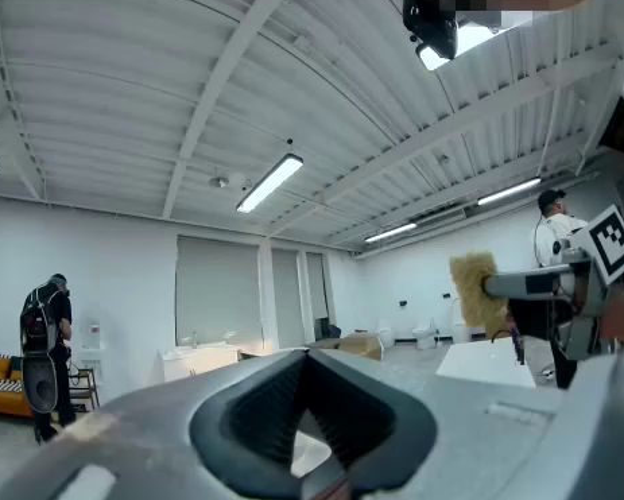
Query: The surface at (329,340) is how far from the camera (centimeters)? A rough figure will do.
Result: 385 cm
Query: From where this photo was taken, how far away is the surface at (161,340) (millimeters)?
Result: 2251 mm
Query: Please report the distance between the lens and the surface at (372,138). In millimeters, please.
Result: 1920 mm
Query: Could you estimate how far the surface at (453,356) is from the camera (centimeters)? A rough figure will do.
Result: 169 cm
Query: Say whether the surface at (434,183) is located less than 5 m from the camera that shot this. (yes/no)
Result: yes
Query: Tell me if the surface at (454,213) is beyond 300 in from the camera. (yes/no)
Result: no
